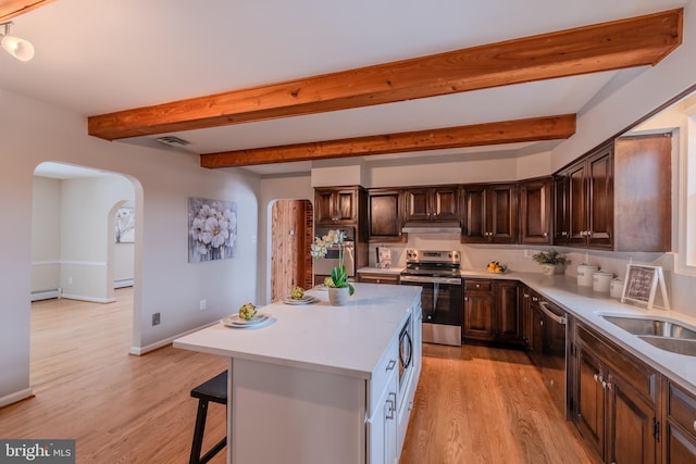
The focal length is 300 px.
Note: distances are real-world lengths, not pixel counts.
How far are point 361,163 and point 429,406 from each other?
3.15m

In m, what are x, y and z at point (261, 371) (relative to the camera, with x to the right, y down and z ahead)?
(-0.38, 0.62, 1.34)

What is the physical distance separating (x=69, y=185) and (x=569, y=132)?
860 cm

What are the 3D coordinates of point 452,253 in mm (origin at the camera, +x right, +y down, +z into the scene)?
(1543, 320, 4434)

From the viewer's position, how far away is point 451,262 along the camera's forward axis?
4418 mm

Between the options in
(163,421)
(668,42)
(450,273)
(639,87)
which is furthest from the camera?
(450,273)

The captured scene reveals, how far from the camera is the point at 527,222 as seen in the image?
3.85 metres

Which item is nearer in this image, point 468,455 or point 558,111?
point 468,455

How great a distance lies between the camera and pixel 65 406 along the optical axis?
2.42 meters

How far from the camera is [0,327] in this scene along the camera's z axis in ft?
7.84

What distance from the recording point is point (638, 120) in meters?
1.87

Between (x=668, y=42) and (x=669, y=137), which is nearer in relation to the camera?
(x=668, y=42)

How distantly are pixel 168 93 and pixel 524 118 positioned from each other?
3.20 m

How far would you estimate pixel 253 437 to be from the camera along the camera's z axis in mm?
1355

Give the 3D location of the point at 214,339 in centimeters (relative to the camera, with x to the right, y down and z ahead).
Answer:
(-65, 52, 146)

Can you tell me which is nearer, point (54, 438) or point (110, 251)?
point (54, 438)

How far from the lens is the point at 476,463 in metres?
1.91

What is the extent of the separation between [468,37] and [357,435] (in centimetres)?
209

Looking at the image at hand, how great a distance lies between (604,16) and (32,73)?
11.8ft

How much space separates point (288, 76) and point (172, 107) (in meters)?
1.17

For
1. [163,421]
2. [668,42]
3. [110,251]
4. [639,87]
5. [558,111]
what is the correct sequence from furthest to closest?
[110,251]
[558,111]
[163,421]
[639,87]
[668,42]

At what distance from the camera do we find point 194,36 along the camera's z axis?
1.71m

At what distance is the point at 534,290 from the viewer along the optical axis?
3064 millimetres
